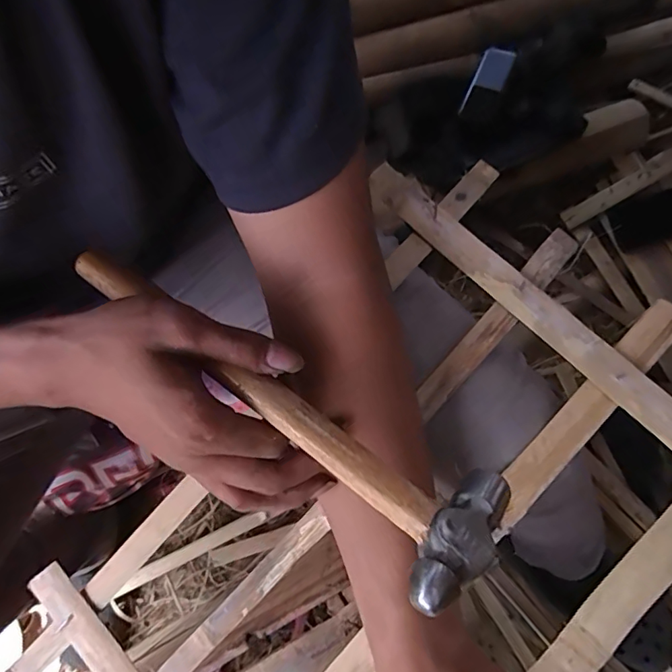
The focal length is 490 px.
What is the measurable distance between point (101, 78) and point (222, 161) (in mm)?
61

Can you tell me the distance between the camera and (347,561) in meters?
0.29

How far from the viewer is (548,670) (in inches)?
11.61

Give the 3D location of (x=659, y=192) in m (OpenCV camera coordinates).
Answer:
(0.518, -0.229, 0.784)

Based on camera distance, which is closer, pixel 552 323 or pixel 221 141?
pixel 221 141

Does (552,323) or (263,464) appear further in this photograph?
(552,323)

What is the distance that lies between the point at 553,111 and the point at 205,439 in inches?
29.37

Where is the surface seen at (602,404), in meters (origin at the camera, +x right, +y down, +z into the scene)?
(0.173, 0.044, 0.318)

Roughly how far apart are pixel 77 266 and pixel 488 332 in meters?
0.26

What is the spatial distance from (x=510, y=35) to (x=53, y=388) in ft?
2.63

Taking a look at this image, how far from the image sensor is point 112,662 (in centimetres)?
33.1

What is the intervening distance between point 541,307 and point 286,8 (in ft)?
0.77

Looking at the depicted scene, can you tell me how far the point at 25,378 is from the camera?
0.25 m

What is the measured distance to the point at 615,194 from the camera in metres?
0.81

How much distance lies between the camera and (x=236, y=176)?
24.4 centimetres

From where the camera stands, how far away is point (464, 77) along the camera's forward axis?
777mm

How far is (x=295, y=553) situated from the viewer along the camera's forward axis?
0.33 meters

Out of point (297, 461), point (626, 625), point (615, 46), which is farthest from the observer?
point (615, 46)

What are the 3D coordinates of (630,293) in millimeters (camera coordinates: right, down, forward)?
(478, -69, 795)

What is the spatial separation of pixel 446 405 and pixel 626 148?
709 millimetres

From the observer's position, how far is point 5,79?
0.19 m

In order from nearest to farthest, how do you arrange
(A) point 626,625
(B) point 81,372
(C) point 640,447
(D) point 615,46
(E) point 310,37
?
(E) point 310,37
(B) point 81,372
(A) point 626,625
(C) point 640,447
(D) point 615,46

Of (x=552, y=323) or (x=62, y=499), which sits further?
(x=62, y=499)
